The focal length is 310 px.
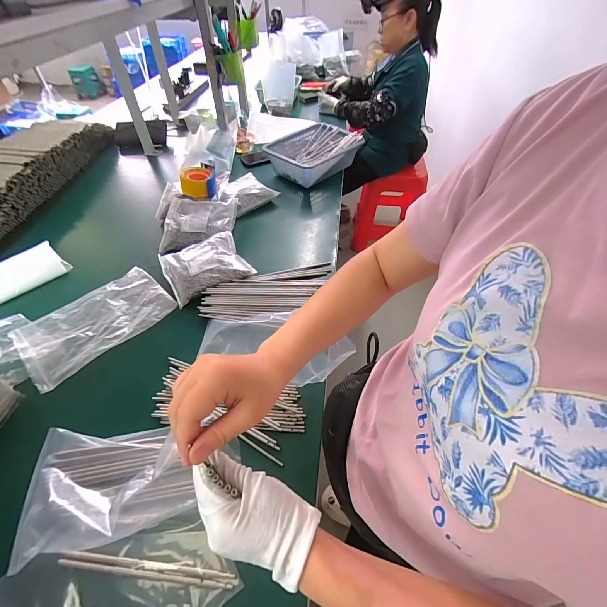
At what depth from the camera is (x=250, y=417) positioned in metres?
0.252

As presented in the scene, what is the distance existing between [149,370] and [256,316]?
26.0cm

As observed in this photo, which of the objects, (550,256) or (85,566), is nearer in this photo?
(550,256)

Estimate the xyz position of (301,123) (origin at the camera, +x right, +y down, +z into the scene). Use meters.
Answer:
(-0.008, -0.799, 1.369)

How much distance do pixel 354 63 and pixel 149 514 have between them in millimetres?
2306

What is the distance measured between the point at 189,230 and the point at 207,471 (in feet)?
2.247

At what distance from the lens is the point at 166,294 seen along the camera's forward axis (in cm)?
71.2

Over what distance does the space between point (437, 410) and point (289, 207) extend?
2.671ft

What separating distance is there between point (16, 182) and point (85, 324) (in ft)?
1.647

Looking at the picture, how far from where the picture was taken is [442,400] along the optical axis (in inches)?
9.06

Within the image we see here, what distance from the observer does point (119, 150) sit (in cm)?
114.5

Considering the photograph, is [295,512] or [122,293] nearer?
[295,512]

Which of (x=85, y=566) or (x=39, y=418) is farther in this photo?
(x=39, y=418)

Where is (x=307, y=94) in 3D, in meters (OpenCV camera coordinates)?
(0.022, -1.022, 1.508)

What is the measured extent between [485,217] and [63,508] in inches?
24.61

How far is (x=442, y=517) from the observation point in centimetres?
24.9

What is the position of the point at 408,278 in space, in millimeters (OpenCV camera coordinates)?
(122, -29, 359)

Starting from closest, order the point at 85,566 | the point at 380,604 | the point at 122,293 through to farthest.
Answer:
the point at 380,604 → the point at 85,566 → the point at 122,293

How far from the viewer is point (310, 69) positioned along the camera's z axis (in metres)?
1.658

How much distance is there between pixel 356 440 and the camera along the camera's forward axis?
395 mm

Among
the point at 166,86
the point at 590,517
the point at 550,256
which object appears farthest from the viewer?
the point at 166,86

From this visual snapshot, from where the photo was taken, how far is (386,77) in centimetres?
121.7

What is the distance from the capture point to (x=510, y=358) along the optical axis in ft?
0.642
